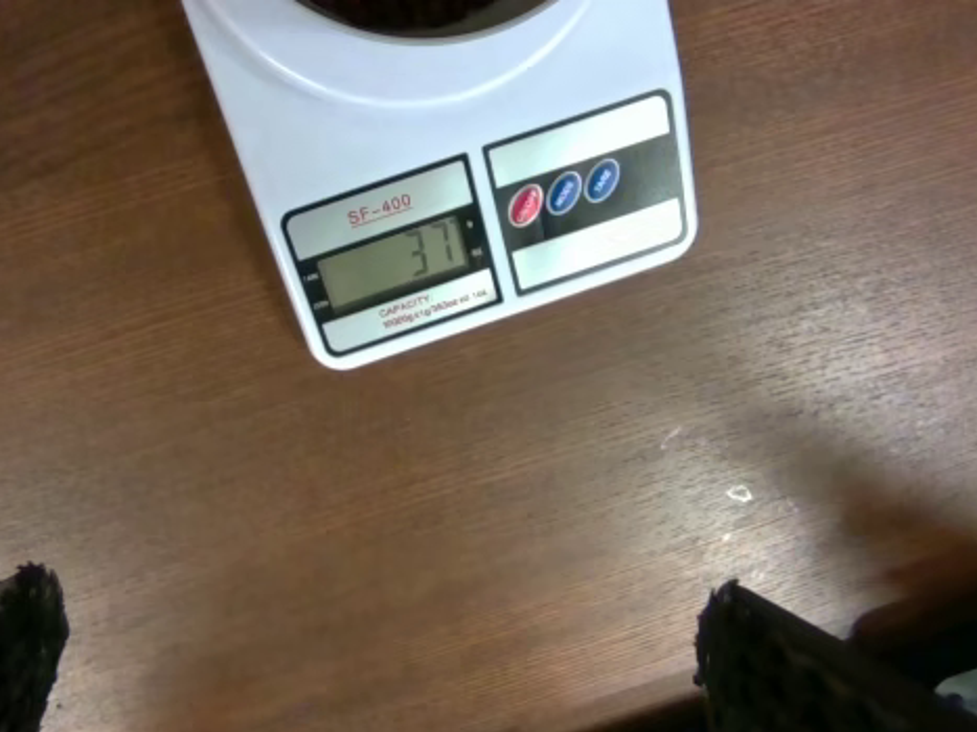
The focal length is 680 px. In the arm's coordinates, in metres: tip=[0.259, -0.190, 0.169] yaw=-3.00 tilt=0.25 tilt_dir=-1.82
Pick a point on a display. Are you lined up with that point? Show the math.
Display: pixel (409, 258)
Spot straight below the gripper: (348, 370)
Gap right in the picture ≈ 0.021 m
Gap up in the picture ≈ 0.041 m
Picture right, in the arm's axes = (cos(yaw), sin(yaw)) = (cos(-3.00), sin(-3.00)) = (-0.990, -0.141)
Picture up, in the arm's axes = (-sin(yaw), cos(yaw)) = (0.141, -0.990)
Move = gap right * picture right + gap up * picture up = 0.021 * (-0.990, -0.141) + 0.041 * (0.141, -0.990) = (-0.015, -0.044) m
Goal = tip + move = (0.259, -0.190) + (-0.015, -0.044) = (0.244, -0.234) m
Distance to move = sqrt((-0.015)^2 + (-0.044)^2) = 0.046 m
Lined up (within 0.02 m)? 0.046 >= 0.02, so no
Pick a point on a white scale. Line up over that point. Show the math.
White scale: pixel (465, 159)
Spot straight below the gripper: (348, 370)
Gap right in the picture ≈ 0.040 m
Gap up in the picture ≈ 0.075 m
Picture right, in the arm's axes = (cos(yaw), sin(yaw)) = (cos(-3.00), sin(-3.00)) = (-0.990, -0.141)
Picture up, in the arm's axes = (-sin(yaw), cos(yaw)) = (0.141, -0.990)
Move = gap right * picture right + gap up * picture up = 0.040 * (-0.990, -0.141) + 0.075 * (0.141, -0.990) = (-0.029, -0.080) m
Goal = tip + move = (0.259, -0.190) + (-0.029, -0.080) = (0.230, -0.270) m
Distance to move = sqrt((-0.029)^2 + (-0.080)^2) = 0.085 m
Lined up before the move (within 0.02 m)? 0.085 >= 0.02, so no
